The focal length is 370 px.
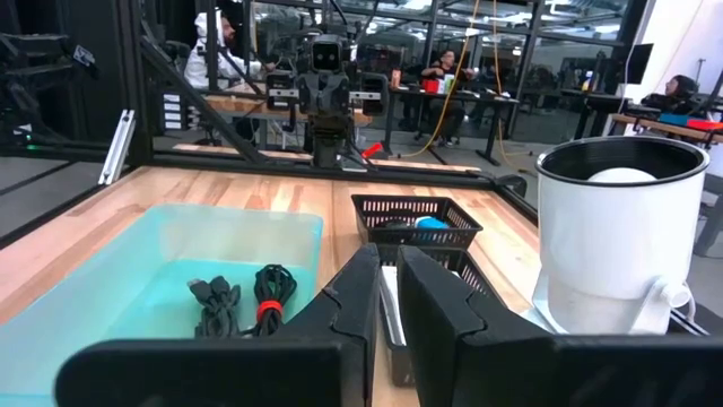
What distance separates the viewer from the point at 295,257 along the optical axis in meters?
0.443

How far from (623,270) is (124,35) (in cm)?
75.7

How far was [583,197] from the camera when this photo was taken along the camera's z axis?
0.256 metres

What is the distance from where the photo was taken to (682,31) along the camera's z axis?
312.0cm

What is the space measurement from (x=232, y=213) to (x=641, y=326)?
1.302ft

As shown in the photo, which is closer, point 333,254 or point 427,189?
point 333,254

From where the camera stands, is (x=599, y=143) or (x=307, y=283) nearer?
(x=599, y=143)

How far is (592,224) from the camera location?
0.259 metres

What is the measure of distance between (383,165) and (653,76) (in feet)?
12.235

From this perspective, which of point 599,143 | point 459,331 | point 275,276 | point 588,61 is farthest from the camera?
point 588,61

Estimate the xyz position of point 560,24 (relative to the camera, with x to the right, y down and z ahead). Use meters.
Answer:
(2.047, -1.823, 3.724)

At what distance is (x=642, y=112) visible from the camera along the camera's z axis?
9.514 ft

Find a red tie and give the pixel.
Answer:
[269, 303]

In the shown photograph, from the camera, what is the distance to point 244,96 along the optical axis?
1653mm

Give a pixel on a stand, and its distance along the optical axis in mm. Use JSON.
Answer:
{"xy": [616, 239], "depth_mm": 255}

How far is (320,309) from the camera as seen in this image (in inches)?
2.68

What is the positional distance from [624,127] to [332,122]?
327.6cm

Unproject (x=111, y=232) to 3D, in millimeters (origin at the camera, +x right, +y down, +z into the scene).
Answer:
(-316, 37, 463)

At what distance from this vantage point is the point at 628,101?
3.039 m
